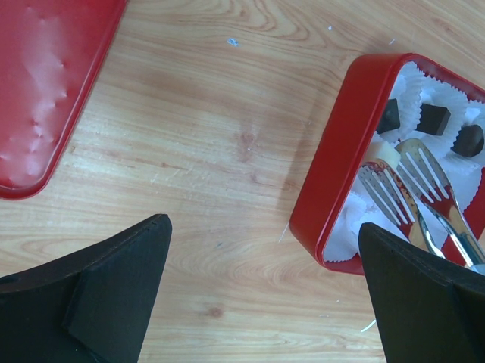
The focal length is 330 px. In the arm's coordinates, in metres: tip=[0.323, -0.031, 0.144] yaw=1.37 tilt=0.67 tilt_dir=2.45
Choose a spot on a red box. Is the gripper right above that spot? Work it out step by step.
Red box: pixel (373, 69)
Going straight down, the gripper lands at: (208, 162)
Gap right in the image ~ 0.124 m
Gap up in the image ~ 0.074 m
Image right, in the arm's axes = (cos(yaw), sin(yaw)) = (cos(1.37), sin(1.37)) = (0.199, 0.980)
Image up, in the arm's axes = (-sin(yaw), cos(yaw)) = (-0.980, 0.199)
Move = gap right * image right + gap up * image up = 0.124 * (0.199, 0.980) + 0.074 * (-0.980, 0.199) = (-0.048, 0.136) m
Goal = tip + move = (0.323, -0.031) + (-0.048, 0.136) = (0.275, 0.105) m
Distance to move = sqrt((-0.048)**2 + 0.136**2) = 0.144 m
Lined up (within 0.02 m)? 0.144 >= 0.02, so no
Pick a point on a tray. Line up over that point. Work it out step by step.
Tray: pixel (23, 48)
Going straight down, the gripper lands at: (208, 162)
Gap right in the image ~ -0.114 m
Gap up in the image ~ 0.081 m
Image right, in the arm's axes = (cos(yaw), sin(yaw)) = (cos(1.37), sin(1.37)) = (0.199, 0.980)
Image up, in the arm's axes = (-sin(yaw), cos(yaw)) = (-0.980, 0.199)
Move = gap right * image right + gap up * image up = -0.114 * (0.199, 0.980) + 0.081 * (-0.980, 0.199) = (-0.102, -0.096) m
Goal = tip + move = (0.323, -0.031) + (-0.102, -0.096) = (0.221, -0.127) m
Distance to move = sqrt((-0.102)**2 + (-0.096)**2) = 0.140 m
Lined up already (within 0.02 m)? 0.140 >= 0.02, so no
